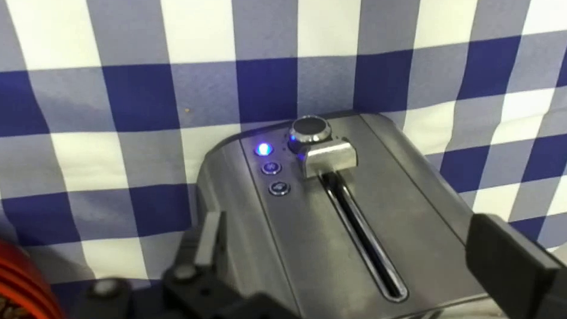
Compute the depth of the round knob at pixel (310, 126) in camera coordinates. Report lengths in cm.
26.2 cm

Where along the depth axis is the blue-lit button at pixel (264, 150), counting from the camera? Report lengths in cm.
26.4 cm

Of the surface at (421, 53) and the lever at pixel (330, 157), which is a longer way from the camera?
The surface at (421, 53)

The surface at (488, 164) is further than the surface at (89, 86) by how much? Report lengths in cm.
10.8 cm

